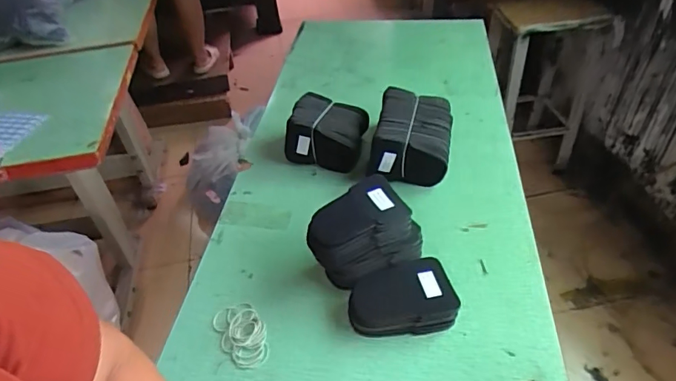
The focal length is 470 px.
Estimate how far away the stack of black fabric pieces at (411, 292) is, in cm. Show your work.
Opposite edges: (348, 302), (461, 303)
Physical size ≈ 15.8 cm
Size in pixels = √((461 - 348)² + (303 - 302)²) = 113 px
Depth = focal length × physical size / size in pixels = 470 × 15.8 / 113 = 65.7 cm
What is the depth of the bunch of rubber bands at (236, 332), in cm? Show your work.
Opposite edges: (230, 306), (254, 368)
Physical size ≈ 9.2 cm
Size in pixels = √((254 - 230)² + (368 - 306)²) = 66 px
Depth = focal length × physical size / size in pixels = 470 × 9.2 / 66 = 65.5 cm
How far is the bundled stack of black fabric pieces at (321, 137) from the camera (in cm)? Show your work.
Opposite edges: (286, 123), (361, 145)
Physical size ≈ 15.3 cm
Size in pixels = √((361 - 286)² + (145 - 123)²) = 78 px
Depth = focal length × physical size / size in pixels = 470 × 15.3 / 78 = 92.2 cm
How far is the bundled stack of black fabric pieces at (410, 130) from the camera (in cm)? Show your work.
Opposite edges: (423, 95), (403, 182)
Physical size ≈ 16.8 cm
Size in pixels = √((423 - 403)² + (182 - 95)²) = 89 px
Depth = focal length × physical size / size in pixels = 470 × 16.8 / 89 = 88.7 cm
